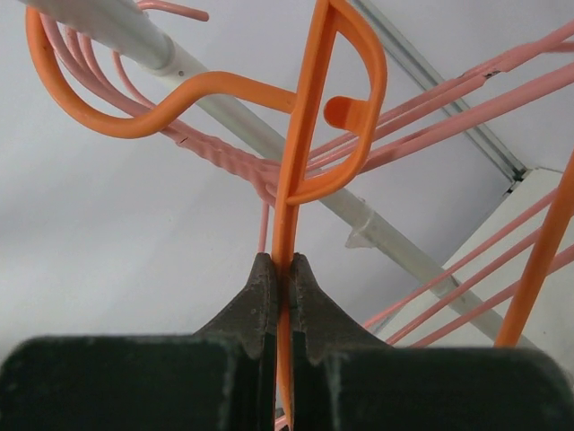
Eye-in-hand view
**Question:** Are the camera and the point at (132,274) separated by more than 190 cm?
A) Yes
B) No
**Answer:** B) No

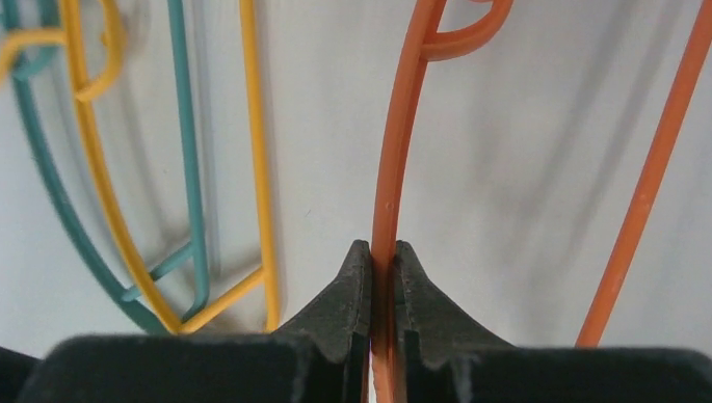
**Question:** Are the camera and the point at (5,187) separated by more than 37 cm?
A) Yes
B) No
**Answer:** B) No

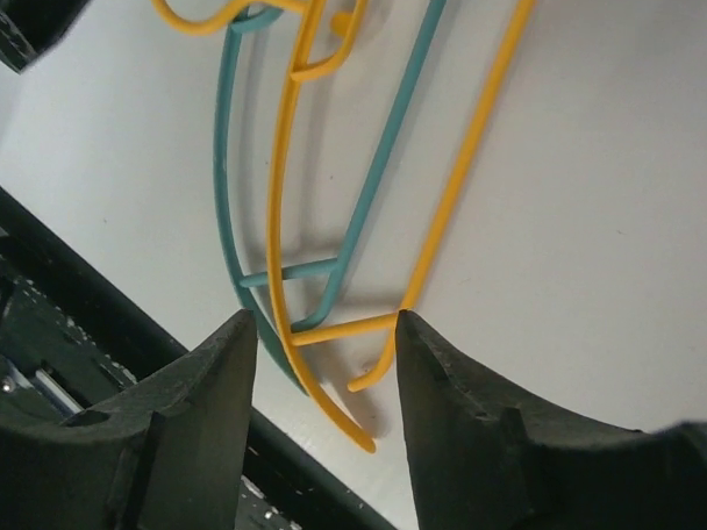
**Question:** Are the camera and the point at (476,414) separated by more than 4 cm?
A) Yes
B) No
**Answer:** A) Yes

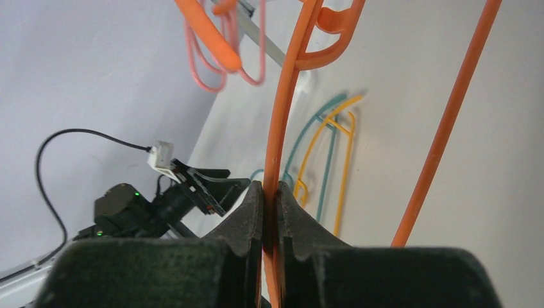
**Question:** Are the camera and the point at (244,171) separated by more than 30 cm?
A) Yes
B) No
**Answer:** A) Yes

